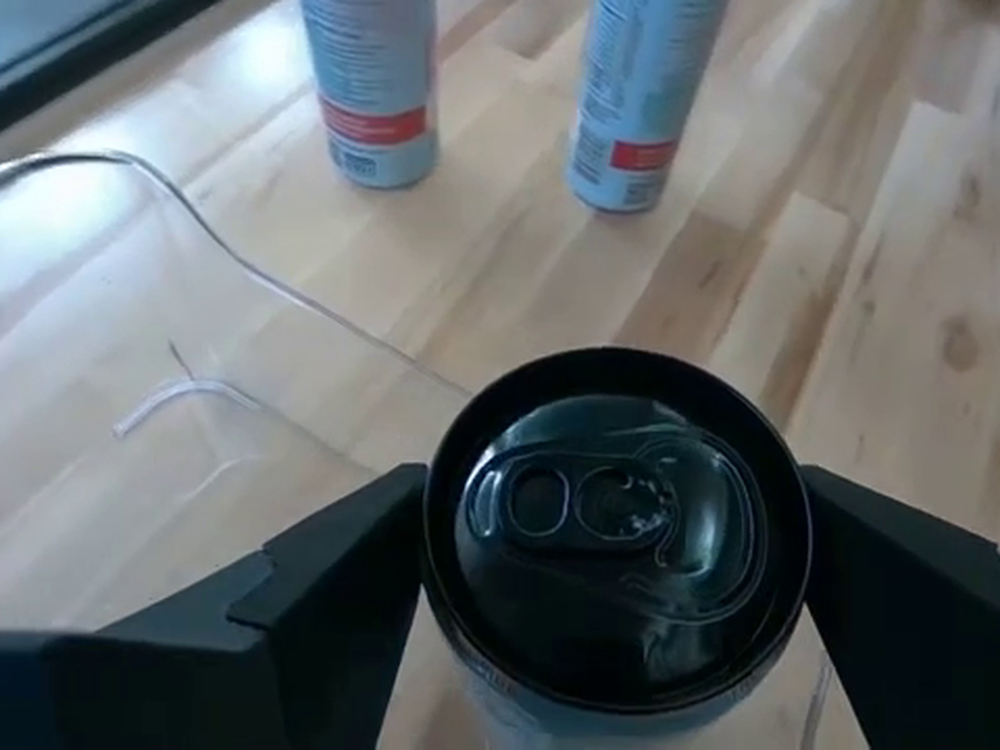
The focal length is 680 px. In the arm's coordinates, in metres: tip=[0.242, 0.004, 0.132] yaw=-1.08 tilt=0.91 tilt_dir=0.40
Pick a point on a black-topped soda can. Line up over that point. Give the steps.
Black-topped soda can: pixel (619, 521)
Going straight down, the gripper lands at: (619, 498)
Gap right in the image ≈ -0.004 m
Gap up in the image ≈ -0.009 m
Image right, in the arm's axes = (cos(yaw), sin(yaw)) = (cos(-1.08), sin(-1.08)) = (0.471, -0.882)
Image up, in the arm's axes = (-sin(yaw), cos(yaw)) = (0.882, 0.471)
Move = gap right × image right + gap up × image up = -0.004 × (0.471, -0.882) + (-0.009) × (0.882, 0.471) = (-0.010, -0.001) m
Goal = tip + move = (0.242, 0.004) + (-0.010, -0.001) = (0.232, 0.003) m
Distance to move = √((-0.010)² + (-0.001)²) = 0.010 m
Lined up before moving (within 0.02 m)? 0.010 < 0.02, so yes
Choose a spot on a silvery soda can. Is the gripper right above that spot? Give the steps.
Silvery soda can: pixel (373, 34)
Going straight down, the gripper lands at: (619, 498)
Gap right in the image ≈ -0.080 m
Gap up in the image ≈ 0.233 m
Image right, in the arm's axes = (cos(yaw), sin(yaw)) = (cos(-1.08), sin(-1.08)) = (0.471, -0.882)
Image up, in the arm's axes = (-sin(yaw), cos(yaw)) = (0.882, 0.471)
Move = gap right × image right + gap up × image up = -0.080 × (0.471, -0.882) + 0.233 × (0.882, 0.471) = (0.168, 0.180) m
Goal = tip + move = (0.242, 0.004) + (0.168, 0.180) = (0.410, 0.184) m
Distance to move = √(0.168² + 0.180²) = 0.246 m
Lined up (within 0.02 m)? 0.246 ≥ 0.02, so no
